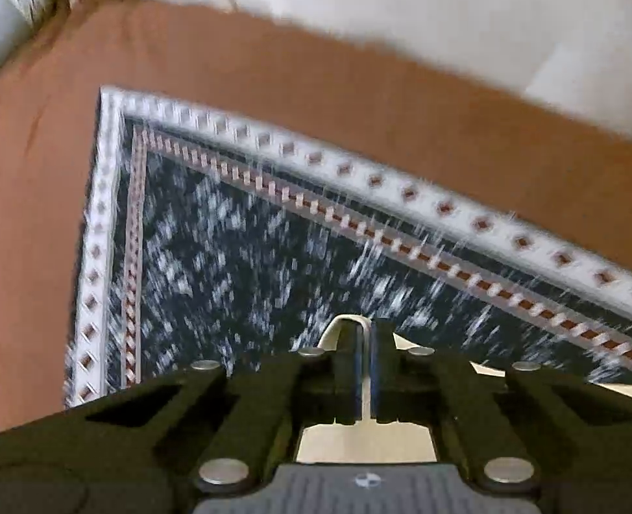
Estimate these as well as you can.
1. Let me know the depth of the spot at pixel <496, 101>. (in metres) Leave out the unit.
0.278
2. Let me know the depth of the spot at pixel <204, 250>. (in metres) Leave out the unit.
0.273
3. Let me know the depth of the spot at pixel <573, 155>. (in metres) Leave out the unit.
0.240
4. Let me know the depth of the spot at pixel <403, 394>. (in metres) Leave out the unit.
0.091
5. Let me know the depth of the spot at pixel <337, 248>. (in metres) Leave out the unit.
0.247
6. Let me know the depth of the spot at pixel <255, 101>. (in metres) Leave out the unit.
0.339
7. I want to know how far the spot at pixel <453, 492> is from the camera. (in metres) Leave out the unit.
0.053
